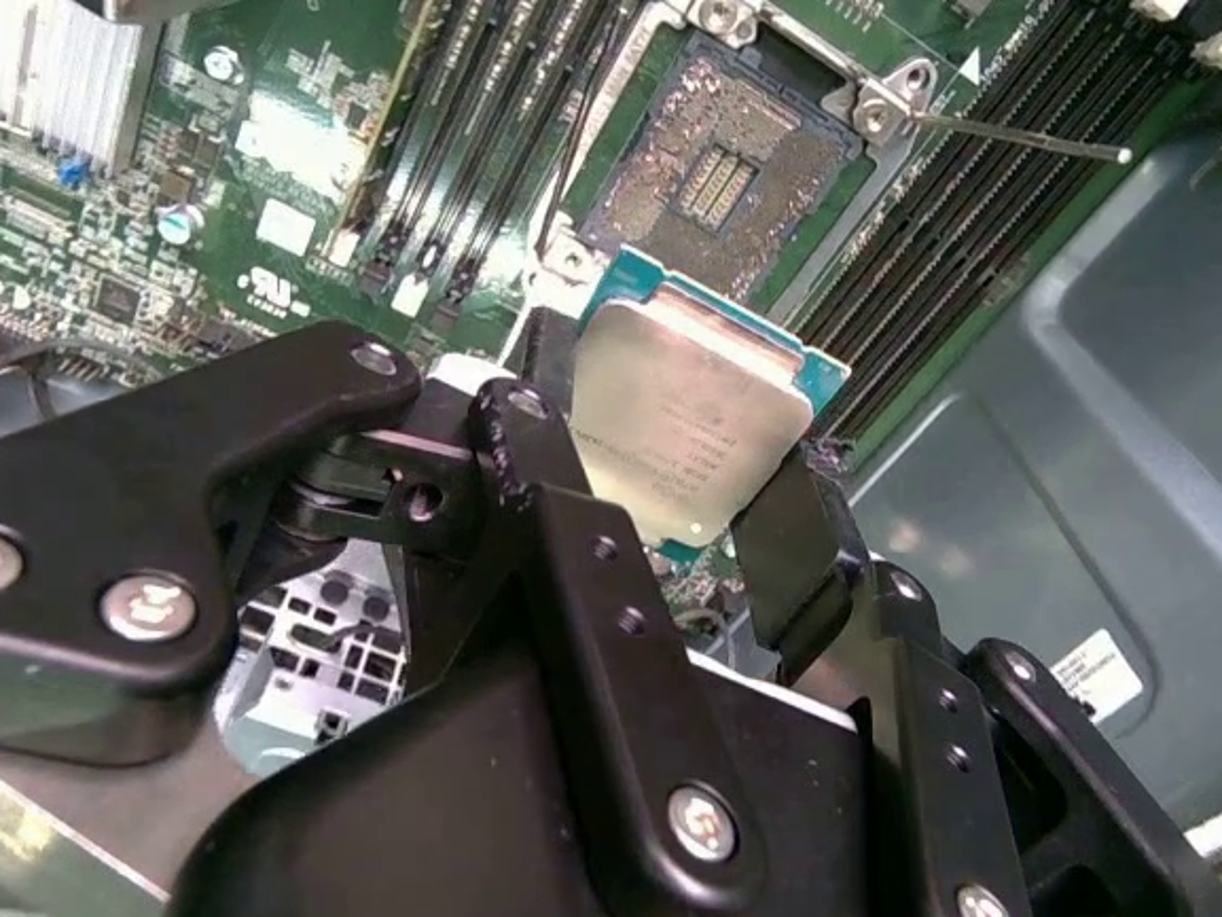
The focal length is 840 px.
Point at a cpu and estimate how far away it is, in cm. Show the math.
Position in the image: (693, 433)
Edges: (578, 338), (773, 472)
Span in pixels = √((773 − 578)² + (472 − 338)²) = 237 px
Physical span ≈ 4.3 cm
Depth = focal length × physical span ÷ span in pixels = 840 × 4.3 ÷ 237 = 15.2 cm
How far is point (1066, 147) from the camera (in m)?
0.15
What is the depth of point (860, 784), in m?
0.09
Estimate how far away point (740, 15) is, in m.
0.19
